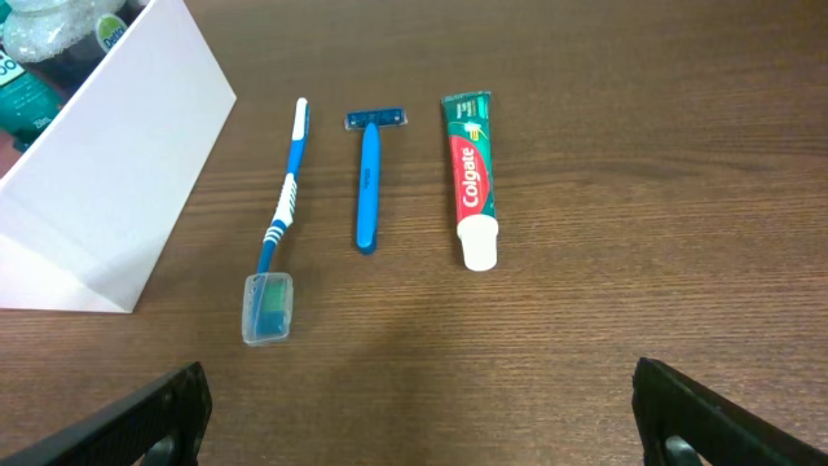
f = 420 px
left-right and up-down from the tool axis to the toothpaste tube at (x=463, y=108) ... Right: 3.5 centimeters and up: 2.9 centimeters.
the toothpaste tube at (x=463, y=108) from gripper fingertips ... 22.5 centimeters.
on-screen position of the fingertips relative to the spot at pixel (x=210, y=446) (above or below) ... Above.
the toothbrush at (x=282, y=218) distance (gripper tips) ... 17.7 centimeters.
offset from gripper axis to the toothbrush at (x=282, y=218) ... Left: 7.7 centimeters and down: 2.5 centimeters.
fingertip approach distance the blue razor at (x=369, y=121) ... 23.3 centimeters.
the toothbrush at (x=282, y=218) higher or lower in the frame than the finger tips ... Higher.
